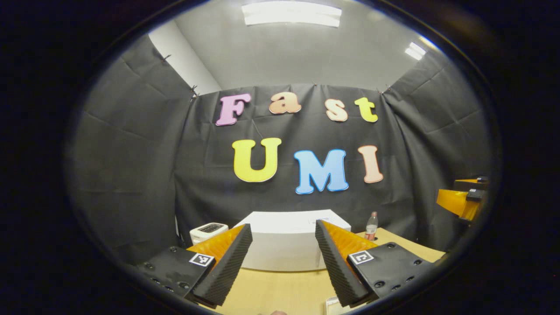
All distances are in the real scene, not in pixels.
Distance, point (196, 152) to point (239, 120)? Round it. approximately 0.44 m
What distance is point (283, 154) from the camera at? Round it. approximately 0.95 m
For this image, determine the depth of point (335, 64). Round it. approximately 1.63 m
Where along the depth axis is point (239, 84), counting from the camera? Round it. approximately 2.32 m
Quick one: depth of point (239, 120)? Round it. approximately 1.02 m
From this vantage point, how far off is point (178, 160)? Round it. approximately 0.90 m
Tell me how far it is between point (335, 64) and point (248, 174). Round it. approximately 2.28 m
